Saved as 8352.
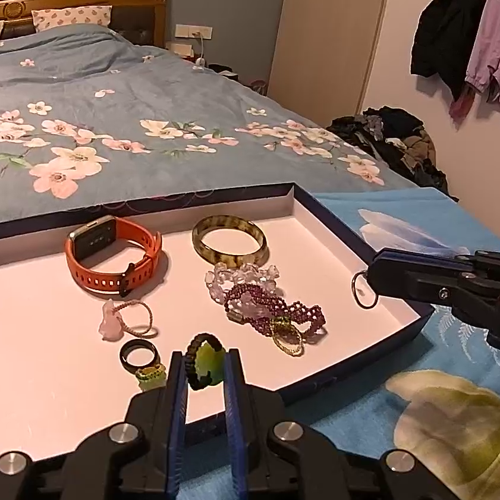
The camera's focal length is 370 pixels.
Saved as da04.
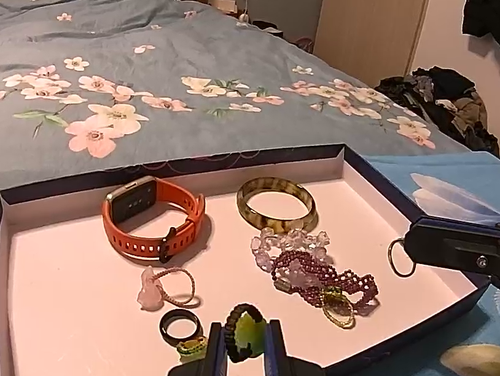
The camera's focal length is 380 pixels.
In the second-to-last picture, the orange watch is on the left.
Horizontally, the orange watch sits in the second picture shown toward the left.
